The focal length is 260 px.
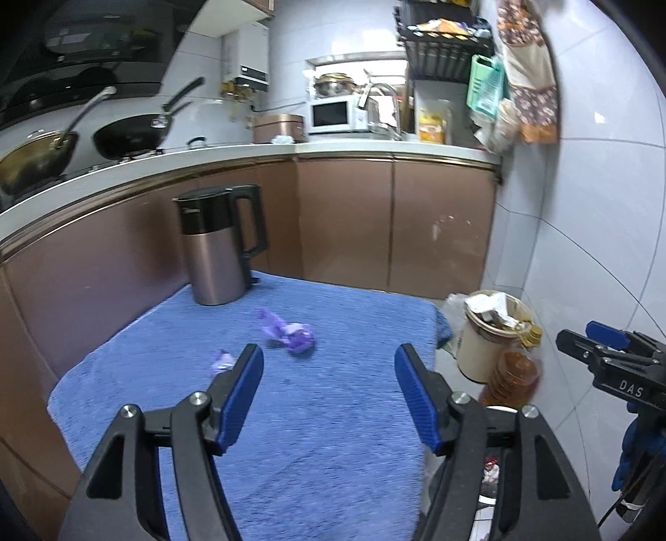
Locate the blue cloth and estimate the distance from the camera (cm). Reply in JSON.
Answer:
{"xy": [333, 416], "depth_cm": 27.4}

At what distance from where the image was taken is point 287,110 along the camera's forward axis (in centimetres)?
141.9

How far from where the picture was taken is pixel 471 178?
2.764 ft

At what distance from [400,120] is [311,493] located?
5.079 ft

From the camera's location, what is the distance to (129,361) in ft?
1.10

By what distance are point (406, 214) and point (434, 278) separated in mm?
315

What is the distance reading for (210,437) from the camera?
0.190 ft

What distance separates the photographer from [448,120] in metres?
1.10

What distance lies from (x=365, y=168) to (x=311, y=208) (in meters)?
0.31

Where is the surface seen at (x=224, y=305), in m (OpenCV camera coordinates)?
(-0.219, 0.051, 0.502)

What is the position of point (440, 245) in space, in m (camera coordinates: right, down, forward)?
(0.472, -0.149, 1.018)

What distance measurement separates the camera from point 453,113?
3.588 ft

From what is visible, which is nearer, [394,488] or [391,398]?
[394,488]

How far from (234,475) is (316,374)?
0.584 ft

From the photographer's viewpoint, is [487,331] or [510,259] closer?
[487,331]

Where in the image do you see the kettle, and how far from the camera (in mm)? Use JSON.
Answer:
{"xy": [217, 258], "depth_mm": 473}

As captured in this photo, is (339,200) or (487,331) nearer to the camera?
(487,331)

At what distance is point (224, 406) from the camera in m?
0.07

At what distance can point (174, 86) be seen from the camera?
809 millimetres
